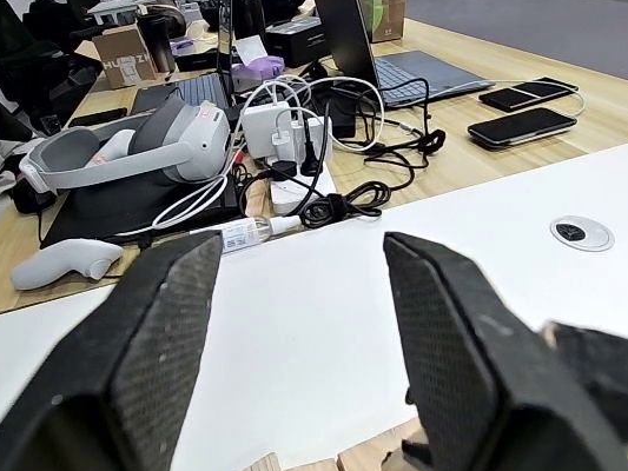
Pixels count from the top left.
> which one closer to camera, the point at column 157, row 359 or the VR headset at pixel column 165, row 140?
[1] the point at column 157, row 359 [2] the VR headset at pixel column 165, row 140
[1] the point at column 157, row 359
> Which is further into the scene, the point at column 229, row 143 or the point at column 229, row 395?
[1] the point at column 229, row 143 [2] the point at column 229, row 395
[1] the point at column 229, row 143
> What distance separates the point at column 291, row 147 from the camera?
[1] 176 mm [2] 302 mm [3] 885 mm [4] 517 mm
[4] 517 mm
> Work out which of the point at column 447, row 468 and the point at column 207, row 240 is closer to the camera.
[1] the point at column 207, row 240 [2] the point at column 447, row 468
[2] the point at column 447, row 468
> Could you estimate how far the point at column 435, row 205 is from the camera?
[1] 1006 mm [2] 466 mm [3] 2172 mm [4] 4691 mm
[2] 466 mm
